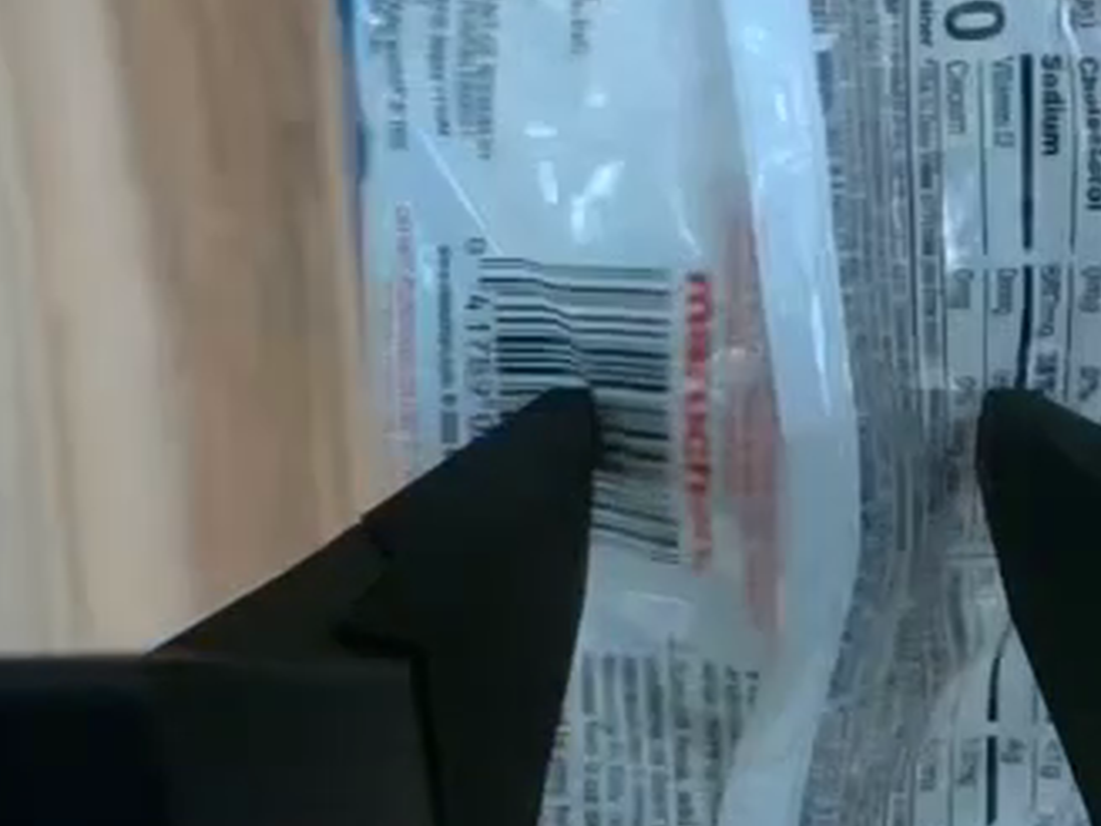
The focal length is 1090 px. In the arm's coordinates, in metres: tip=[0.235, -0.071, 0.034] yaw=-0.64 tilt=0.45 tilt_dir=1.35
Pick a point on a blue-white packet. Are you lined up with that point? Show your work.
Blue-white packet: at (847, 209)
Going straight down, the gripper lands at: (788, 442)
Gap right in the image ≈ 0.007 m
Gap up in the image ≈ 0.023 m
Image right, in the arm's axes = (cos(yaw), sin(yaw)) = (cos(-0.64), sin(-0.64)) = (0.802, -0.597)
Image up, in the arm's axes = (-sin(yaw), cos(yaw)) = (0.597, 0.802)
Move = gap right × image right + gap up × image up = 0.007 × (0.802, -0.597) + 0.023 × (0.597, 0.802) = (0.019, 0.014) m
Goal = tip + move = (0.235, -0.071) + (0.019, 0.014) = (0.254, -0.057) m
Length of the move = √(0.019² + 0.014²) = 0.024 m
Lined up (within 0.02 m)? 0.024 ≥ 0.02, so no
